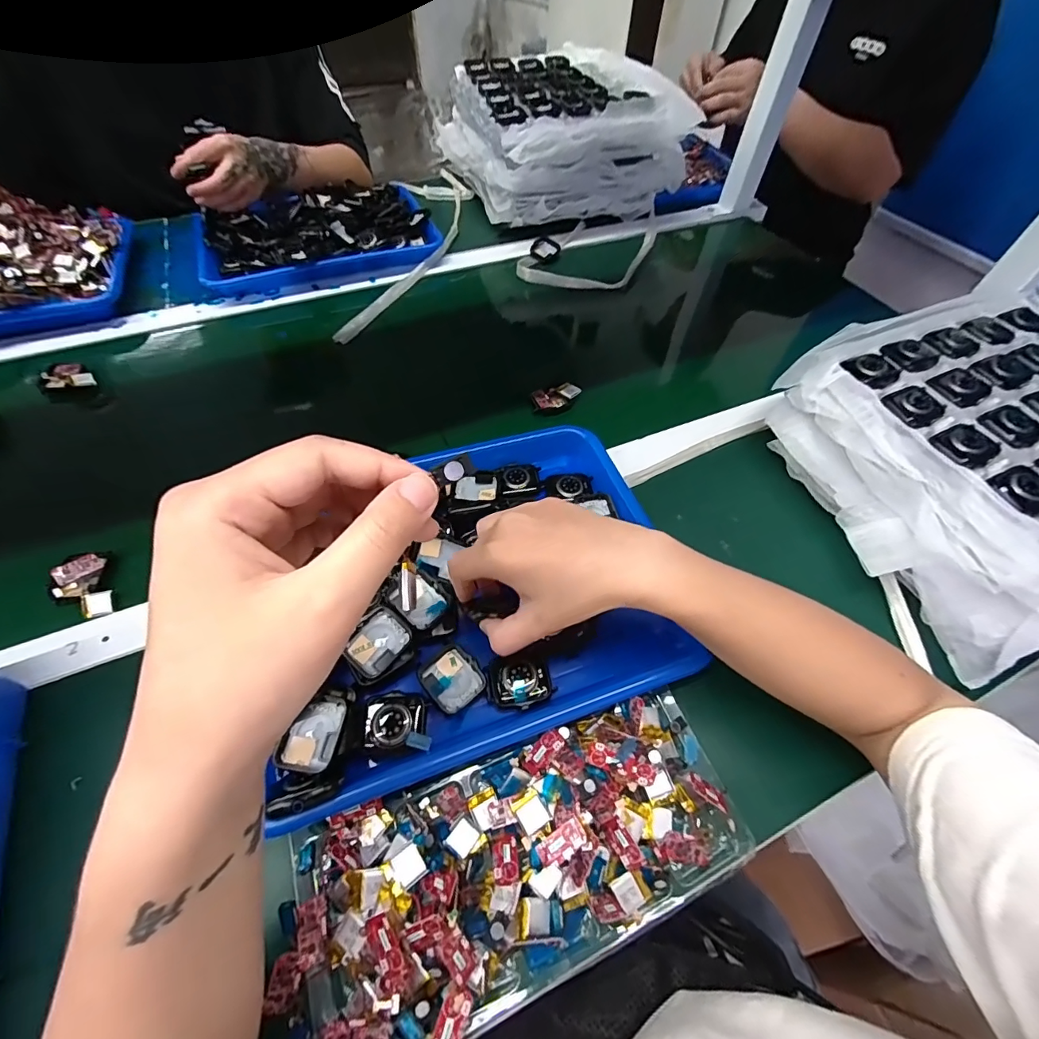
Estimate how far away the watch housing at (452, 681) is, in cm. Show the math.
Edges: (431, 699), (476, 662)
Actual size ≈ 4.1 cm
Apparent size = √((476 - 431)² + (699 - 662)²) = 58 px
Focal length ≈ 460 px
Distance = focal length × actual size / apparent size = 460 × 4.1 / 58 = 32.5 cm
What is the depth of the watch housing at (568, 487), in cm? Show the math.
Edges: (544, 487), (592, 487)
Actual size ≈ 4.3 cm
Apparent size = 592 - 544 = 48 px
Distance = focal length × actual size / apparent size = 460 × 4.3 / 48 = 41.2 cm
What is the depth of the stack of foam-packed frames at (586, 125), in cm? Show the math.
Edges: (435, 137), (704, 117)
Actual size ≈ 44.0 cm
Apparent size = √((704 - 435)² + (137 - 117)²) = 270 px
Distance = focal length × actual size / apparent size = 460 × 44.0 / 270 = 75.0 cm
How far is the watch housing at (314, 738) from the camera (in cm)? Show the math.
Edges: (334, 690), (297, 773)
Actual size ≈ 5.6 cm
Apparent size = √((334 - 297)² + (773 - 690)²) = 91 px
Distance = focal length × actual size / apparent size = 460 × 5.6 / 91 = 28.3 cm
